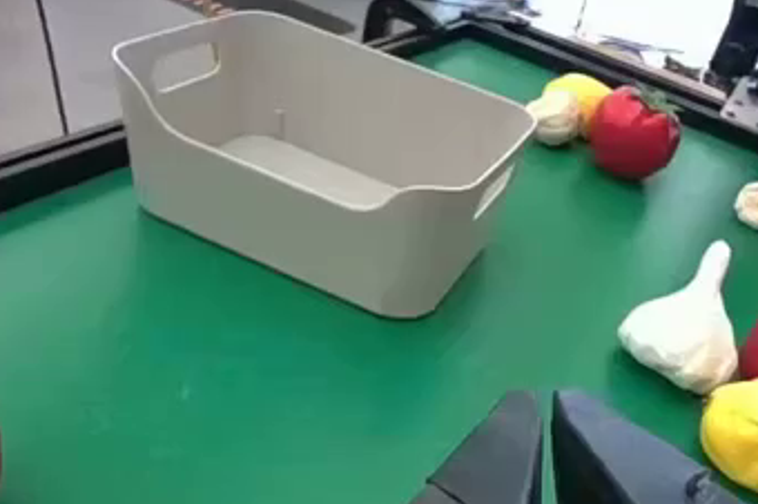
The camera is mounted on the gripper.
Operator: Jaw opening for the red tomato near (636, 123)?
Robot: My estimate is 6.8 cm.
Operator: Can you tell how far the garlic bulb near (676, 331) is from the camera?
Robot: Somewhere near 35.9 cm.
Operator: Compute the depth of the red tomato near (636, 123) in camera coordinates.
Robot: That's 54.0 cm.
